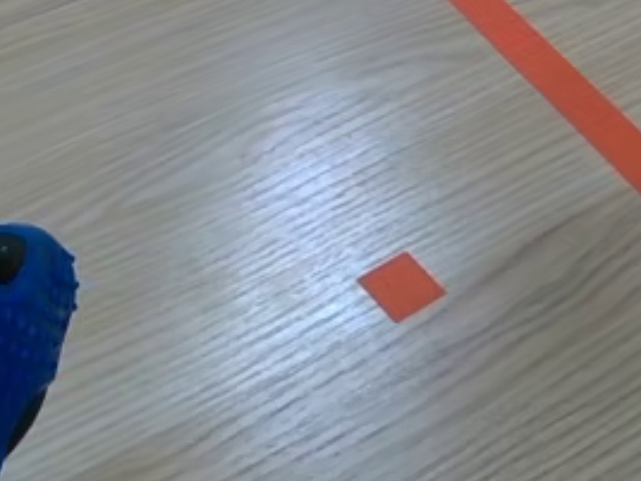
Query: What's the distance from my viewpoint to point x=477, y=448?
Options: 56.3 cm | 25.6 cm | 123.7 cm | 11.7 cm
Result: 25.6 cm
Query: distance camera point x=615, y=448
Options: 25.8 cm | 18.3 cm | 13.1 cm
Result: 25.8 cm
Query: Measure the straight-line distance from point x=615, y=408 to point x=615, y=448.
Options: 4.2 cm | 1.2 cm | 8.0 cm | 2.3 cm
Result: 1.2 cm
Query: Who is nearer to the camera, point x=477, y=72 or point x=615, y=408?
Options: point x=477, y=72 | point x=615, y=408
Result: point x=615, y=408
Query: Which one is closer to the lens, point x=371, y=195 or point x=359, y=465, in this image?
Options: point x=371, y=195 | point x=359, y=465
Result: point x=359, y=465
